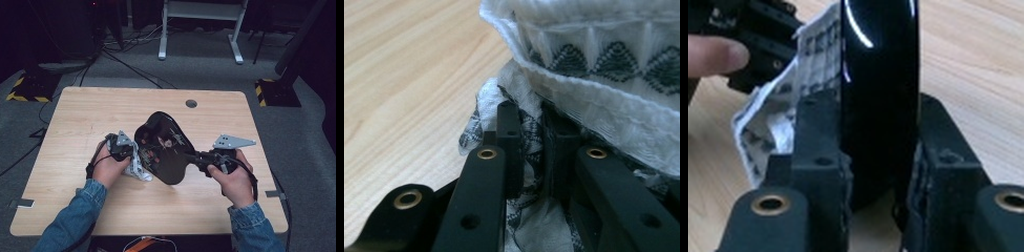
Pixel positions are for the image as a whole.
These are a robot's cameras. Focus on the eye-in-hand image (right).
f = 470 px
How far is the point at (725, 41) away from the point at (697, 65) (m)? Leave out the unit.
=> 0.021
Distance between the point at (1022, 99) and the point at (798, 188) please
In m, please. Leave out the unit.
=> 0.283
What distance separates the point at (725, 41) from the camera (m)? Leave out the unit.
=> 0.257
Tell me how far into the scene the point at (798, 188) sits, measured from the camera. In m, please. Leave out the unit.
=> 0.075
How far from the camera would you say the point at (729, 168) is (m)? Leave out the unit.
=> 0.330
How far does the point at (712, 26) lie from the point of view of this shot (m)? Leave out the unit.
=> 0.262
